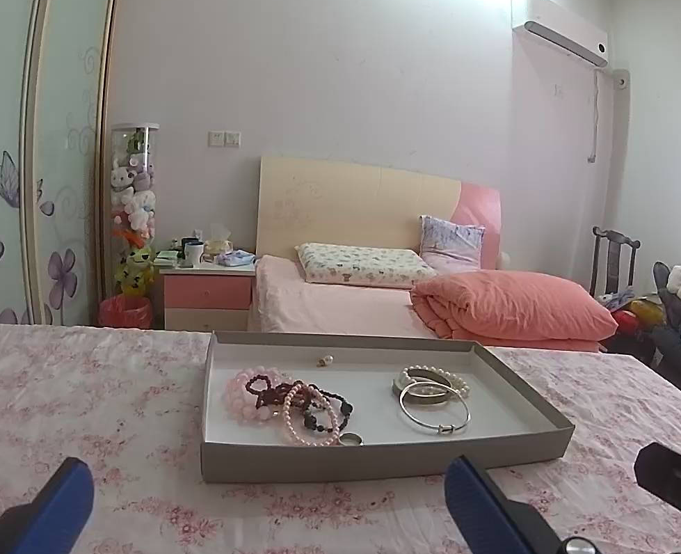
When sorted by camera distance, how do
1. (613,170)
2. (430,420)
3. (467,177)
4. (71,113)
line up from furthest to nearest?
1. (613,170)
2. (467,177)
3. (71,113)
4. (430,420)

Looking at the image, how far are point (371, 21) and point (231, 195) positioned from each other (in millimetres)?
1341

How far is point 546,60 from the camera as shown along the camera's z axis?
8.229 ft

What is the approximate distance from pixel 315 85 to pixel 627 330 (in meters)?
2.20

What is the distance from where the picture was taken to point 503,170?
2612mm

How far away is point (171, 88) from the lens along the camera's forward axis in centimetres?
204.0

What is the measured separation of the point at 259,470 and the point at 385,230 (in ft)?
7.25

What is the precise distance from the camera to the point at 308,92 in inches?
87.69

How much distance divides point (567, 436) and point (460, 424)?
0.11 metres

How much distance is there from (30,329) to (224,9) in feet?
7.30

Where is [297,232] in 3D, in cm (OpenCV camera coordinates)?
(-22.8, -24.0, 230.2)

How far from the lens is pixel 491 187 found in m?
2.61

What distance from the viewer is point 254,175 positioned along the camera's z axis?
226.4cm

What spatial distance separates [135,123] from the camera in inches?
74.51

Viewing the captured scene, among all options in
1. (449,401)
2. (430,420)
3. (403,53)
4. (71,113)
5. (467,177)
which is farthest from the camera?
(467,177)

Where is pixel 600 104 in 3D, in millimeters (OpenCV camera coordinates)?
(2056, -1398, 2686)

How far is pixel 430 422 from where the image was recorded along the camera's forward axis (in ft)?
1.24

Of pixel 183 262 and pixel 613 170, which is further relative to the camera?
pixel 613 170

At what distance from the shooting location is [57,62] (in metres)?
1.32

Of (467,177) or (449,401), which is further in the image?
(467,177)

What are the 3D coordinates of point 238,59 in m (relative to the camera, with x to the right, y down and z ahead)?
(-0.504, -1.216, 2.093)

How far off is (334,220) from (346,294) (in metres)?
0.63

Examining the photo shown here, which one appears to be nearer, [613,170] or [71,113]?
[71,113]
